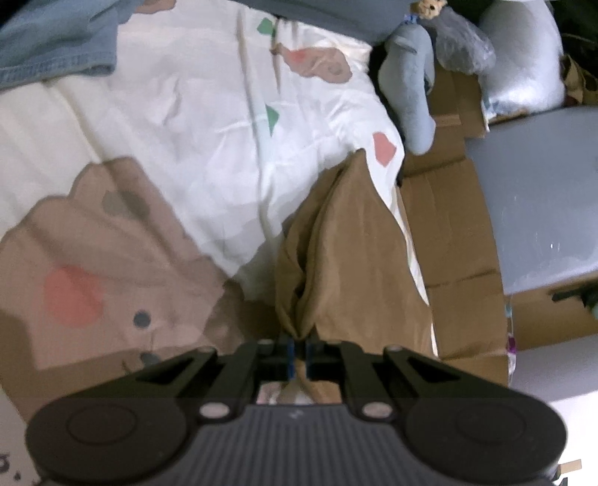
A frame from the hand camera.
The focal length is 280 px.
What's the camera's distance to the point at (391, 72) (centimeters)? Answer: roughly 39.1cm
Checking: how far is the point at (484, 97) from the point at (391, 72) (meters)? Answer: roughly 0.266m
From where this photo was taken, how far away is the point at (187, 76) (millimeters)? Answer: roughly 180mm
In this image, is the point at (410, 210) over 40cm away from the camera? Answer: yes
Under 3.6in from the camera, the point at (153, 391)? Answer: yes
